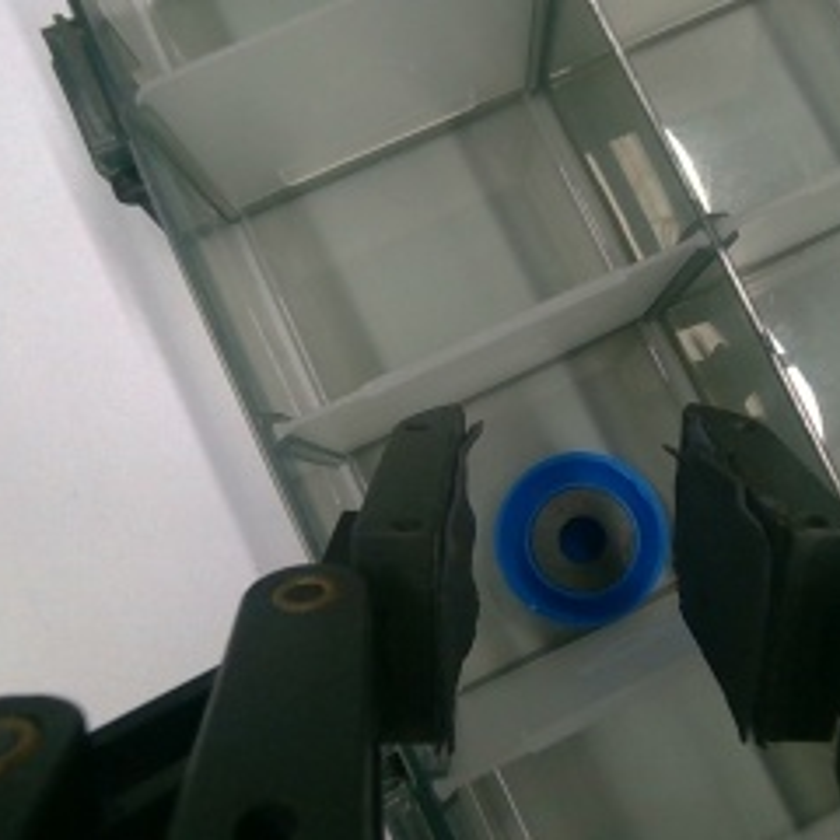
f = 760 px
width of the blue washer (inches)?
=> That'd be about 1.0 in.
